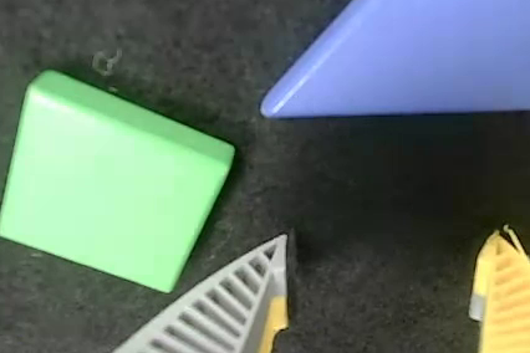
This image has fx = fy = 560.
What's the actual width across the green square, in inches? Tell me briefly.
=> Approximately 1.4 inches.
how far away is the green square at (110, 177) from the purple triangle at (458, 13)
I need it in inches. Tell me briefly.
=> Just about 2.6 inches.
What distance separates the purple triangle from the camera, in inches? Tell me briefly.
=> Around 3.3 inches.
